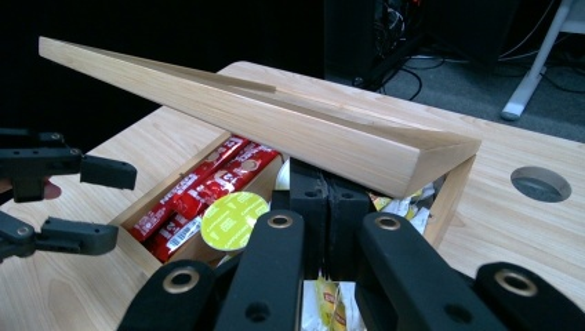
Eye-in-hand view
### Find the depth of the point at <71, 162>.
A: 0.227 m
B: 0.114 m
A: 0.227 m

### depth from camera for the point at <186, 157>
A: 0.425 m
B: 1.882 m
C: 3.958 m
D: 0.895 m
A: 0.425 m

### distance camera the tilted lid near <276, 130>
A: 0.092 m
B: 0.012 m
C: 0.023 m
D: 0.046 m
A: 0.092 m

